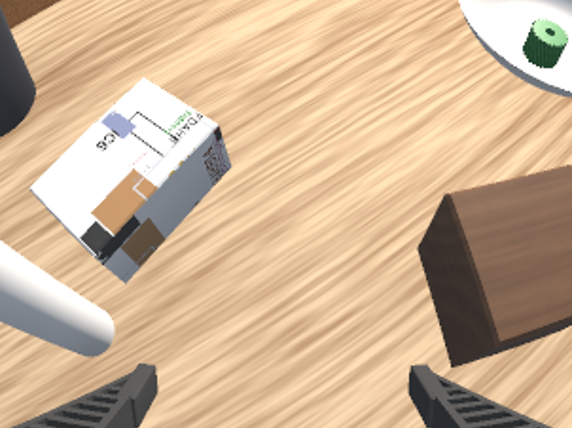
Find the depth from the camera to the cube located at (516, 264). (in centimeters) 13.3 centimeters.
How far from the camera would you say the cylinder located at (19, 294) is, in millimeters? 119 millimeters.
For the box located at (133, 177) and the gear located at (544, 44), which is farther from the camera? The gear.
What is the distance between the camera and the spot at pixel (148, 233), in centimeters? 18.6 centimeters.
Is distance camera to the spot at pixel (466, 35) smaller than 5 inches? No.
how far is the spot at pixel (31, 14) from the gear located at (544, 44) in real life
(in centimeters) 190.5 centimeters.
